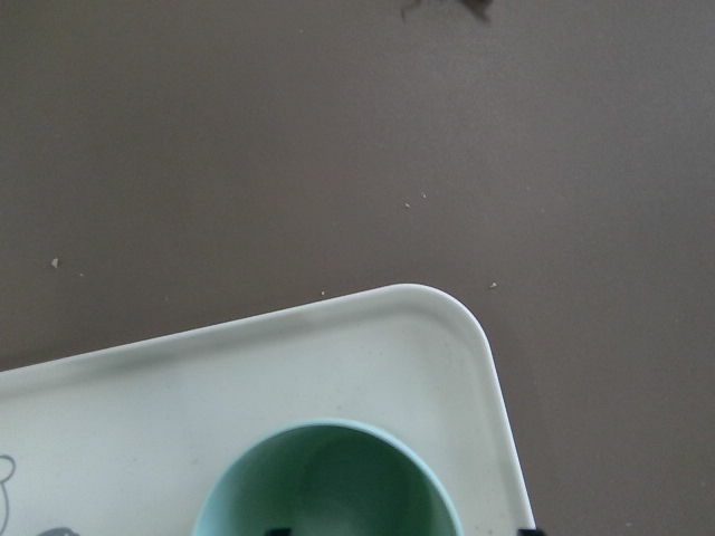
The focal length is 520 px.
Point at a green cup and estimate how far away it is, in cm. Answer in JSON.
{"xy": [331, 477], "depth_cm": 21.9}
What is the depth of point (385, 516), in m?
0.215
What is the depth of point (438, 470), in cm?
21.7
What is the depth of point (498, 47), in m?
0.250
